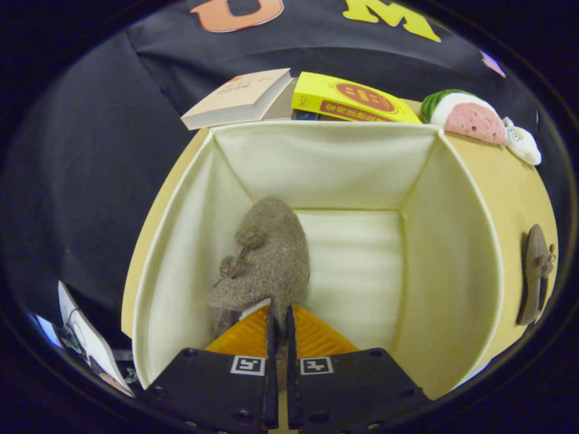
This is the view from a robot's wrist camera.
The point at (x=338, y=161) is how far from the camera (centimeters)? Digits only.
15.1
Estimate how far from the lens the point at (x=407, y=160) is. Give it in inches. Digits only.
5.2
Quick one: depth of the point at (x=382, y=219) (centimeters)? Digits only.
22.1
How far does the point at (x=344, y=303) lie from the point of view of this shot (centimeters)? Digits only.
17.7
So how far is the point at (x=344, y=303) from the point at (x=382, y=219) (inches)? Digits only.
4.8
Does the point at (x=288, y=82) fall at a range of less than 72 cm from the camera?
Yes
